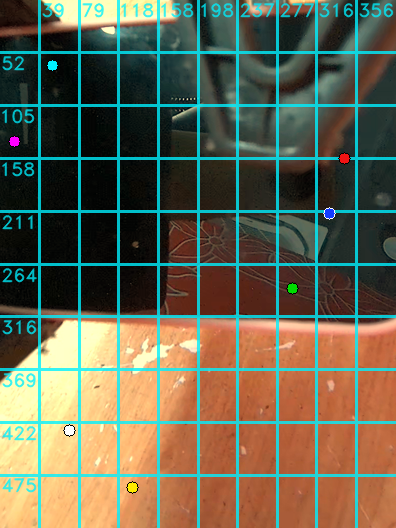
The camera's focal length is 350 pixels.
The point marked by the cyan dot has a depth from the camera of 8.0 centimeters.
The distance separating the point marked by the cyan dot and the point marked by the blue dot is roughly 7.2 centimeters.
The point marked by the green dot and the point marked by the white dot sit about 15.2 centimeters from each other.
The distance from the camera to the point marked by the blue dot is 7.7 centimeters.
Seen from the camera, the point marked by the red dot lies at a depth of 7.3 centimeters.
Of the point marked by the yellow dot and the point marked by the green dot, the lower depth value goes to the point marked by the green dot.
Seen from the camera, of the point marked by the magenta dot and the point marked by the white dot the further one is the point marked by the white dot.
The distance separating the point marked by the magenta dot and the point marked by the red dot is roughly 7.5 centimeters.
